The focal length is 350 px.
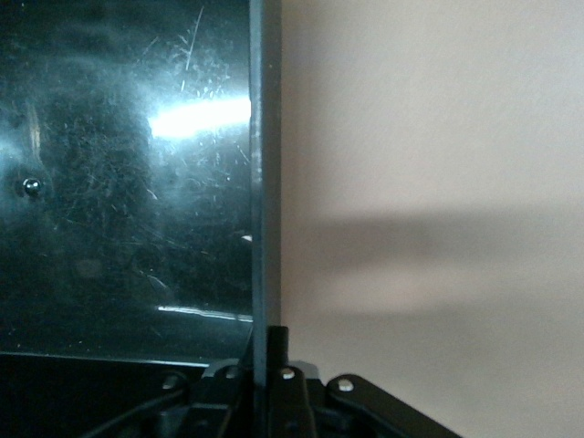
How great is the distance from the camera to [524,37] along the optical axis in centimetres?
18.3

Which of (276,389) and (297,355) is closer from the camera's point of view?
(276,389)

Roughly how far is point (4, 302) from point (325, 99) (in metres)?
0.234

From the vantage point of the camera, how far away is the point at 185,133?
0.638 feet

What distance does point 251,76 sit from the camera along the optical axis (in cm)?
10.0

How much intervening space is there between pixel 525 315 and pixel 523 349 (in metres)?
0.021

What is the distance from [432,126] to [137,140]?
0.164m

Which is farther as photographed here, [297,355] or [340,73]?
[297,355]

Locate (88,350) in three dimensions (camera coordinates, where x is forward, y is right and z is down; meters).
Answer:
(0.221, -0.130, 0.083)

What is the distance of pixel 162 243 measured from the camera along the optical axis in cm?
20.8

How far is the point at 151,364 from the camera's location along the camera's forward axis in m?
0.218

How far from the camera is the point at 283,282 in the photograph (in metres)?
0.210

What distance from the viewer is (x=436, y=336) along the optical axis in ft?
0.678

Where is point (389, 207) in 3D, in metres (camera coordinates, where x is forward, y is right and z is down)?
(0.200, 0.054, -0.007)

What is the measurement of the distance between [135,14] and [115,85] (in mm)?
39

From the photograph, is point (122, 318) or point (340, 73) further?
point (122, 318)

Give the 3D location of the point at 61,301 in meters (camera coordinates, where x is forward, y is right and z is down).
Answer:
(0.219, -0.145, 0.051)

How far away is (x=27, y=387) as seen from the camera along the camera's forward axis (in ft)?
0.642

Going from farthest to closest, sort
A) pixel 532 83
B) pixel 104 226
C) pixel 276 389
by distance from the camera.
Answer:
pixel 104 226
pixel 532 83
pixel 276 389

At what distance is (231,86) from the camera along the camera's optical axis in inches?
7.35

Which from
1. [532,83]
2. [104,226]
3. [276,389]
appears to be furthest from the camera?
[104,226]

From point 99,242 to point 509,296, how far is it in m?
0.242

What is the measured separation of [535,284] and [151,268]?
222 millimetres
